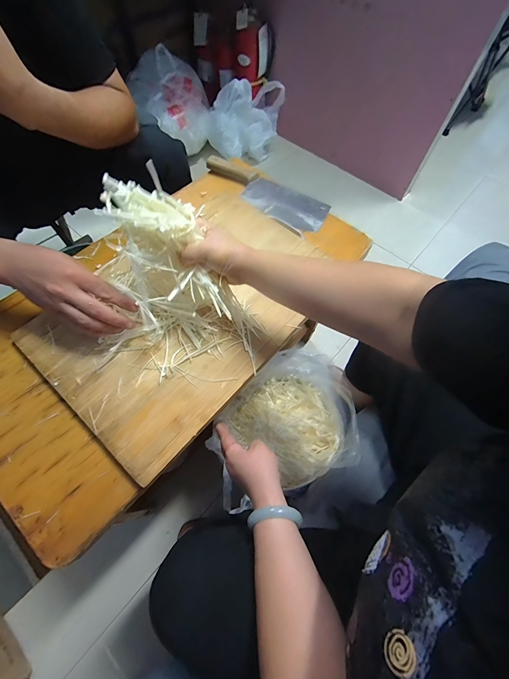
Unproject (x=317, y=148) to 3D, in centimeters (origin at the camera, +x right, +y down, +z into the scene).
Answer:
(35.7, -108.3, 167.9)

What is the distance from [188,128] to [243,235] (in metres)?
1.115

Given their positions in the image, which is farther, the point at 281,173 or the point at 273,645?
the point at 281,173

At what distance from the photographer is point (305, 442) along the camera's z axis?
0.598m

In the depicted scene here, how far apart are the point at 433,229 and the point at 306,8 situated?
3.470ft

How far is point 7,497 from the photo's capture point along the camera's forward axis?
1.225 feet

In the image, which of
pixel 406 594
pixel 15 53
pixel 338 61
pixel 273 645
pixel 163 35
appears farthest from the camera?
pixel 163 35

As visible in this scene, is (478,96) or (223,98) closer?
(223,98)

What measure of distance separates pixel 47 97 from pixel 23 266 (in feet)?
0.778

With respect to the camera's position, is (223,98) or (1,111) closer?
(1,111)

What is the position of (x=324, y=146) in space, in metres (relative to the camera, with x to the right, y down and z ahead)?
(0.387, -1.068, 1.648)

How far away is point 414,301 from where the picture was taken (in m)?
0.292

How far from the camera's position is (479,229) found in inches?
53.96

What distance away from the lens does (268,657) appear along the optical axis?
27.7 centimetres

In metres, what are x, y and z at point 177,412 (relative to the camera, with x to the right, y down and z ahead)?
(-0.109, 0.103, 0.417)

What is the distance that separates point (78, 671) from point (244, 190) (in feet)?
3.798

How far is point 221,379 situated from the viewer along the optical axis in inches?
17.31

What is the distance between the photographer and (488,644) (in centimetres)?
16.8

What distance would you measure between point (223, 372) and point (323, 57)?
5.276 feet

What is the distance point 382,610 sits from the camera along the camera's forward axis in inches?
8.23

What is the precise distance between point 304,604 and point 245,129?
1.672m

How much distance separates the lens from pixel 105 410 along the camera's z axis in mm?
410

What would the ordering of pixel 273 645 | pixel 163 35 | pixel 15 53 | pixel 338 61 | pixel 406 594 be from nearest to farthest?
1. pixel 406 594
2. pixel 273 645
3. pixel 15 53
4. pixel 338 61
5. pixel 163 35
